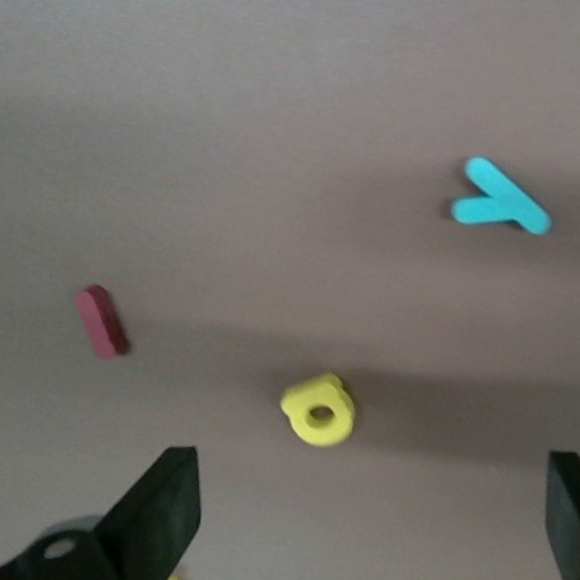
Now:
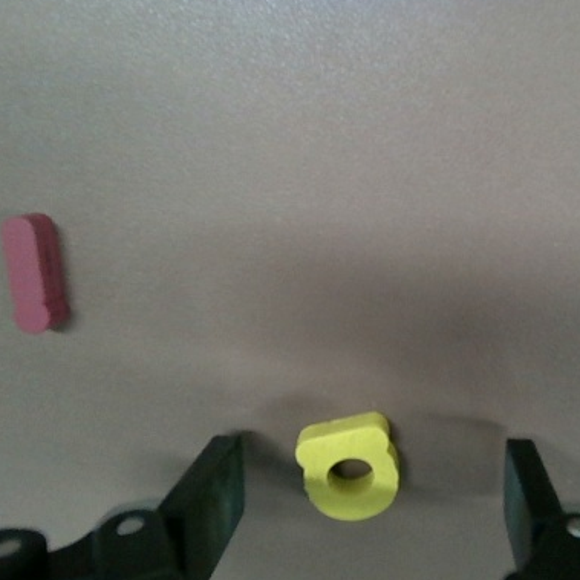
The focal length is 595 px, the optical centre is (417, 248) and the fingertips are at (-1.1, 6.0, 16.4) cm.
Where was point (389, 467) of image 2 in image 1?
[344, 408]
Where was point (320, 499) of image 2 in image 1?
[305, 434]
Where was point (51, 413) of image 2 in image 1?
[129, 406]
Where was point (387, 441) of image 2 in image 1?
[340, 392]
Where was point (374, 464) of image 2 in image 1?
[333, 408]
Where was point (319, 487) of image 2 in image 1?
[302, 427]
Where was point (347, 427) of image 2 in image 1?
[312, 386]
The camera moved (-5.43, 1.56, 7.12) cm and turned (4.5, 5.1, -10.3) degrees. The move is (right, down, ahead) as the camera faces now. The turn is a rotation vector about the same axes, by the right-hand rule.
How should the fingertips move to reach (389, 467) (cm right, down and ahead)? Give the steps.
In image 1: (344, 408)
Lens distortion: small
Without the rotation = (344, 408) rotated by (-4.5, -5.1, 10.3) degrees = (254, 441)
Disparity in x = 254 - 389 = -135 px
Pixels from centre = 254 - 417 = -163 px
Depth = (focal length * move right - pixels from centre * move ahead) / disparity = (595 * (-5.43) - (-163) * 7.12) / (-135) = (-3230.85 - (-1160.56)) / (-135) = -2070.29 / (-135) = 15.3 cm
Right of the camera = (x - centre x) * depth / focal length = (389 - 417) * 15.3 / 595 = -0.7 cm
Down from the camera = (y - centre y) * depth / focal length = (467 - 248) * 15.3 / 595 = 5.6 cm
From the fingertips = (right, down, depth) - fingertips = (-0.7, 5.6, 15.3) - (-1.1, 6.0, 16.4) = (0.4, -0.4, -1.1) cm
If I closed now, would that point be between the fingertips? yes
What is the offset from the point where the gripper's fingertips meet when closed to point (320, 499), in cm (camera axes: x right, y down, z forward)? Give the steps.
In image 1: (305, 434)
Lens distortion: small
Without the rotation = (305, 434) rotated by (-4.5, -5.1, 10.3) degrees = (208, 462)
Disparity in x = 208 - 320 = -112 px
Pixels from centre = 208 - 417 = -209 px
Depth = (focal length * move right - pixels from centre * move ahead) / disparity = (595 * (-5.43) - (-209) * 7.12) / (-112) = (-3230.85 - (-1488.08)) / (-112) = -1742.77 / (-112) = 15.6 cm
Right of the camera = (x - centre x) * depth / focal length = (320 - 417) * 15.6 / 595 = -2.5 cm
Down from the camera = (y - centre y) * depth / focal length = (499 - 248) * 15.6 / 595 = 6.6 cm
From the fingertips = (right, down, depth) - fingertips = (-2.5, 6.6, 15.6) - (-1.1, 6.0, 16.4) = (-1.4, 0.6, -0.8) cm
If I closed now, would that point be between the fingertips? yes
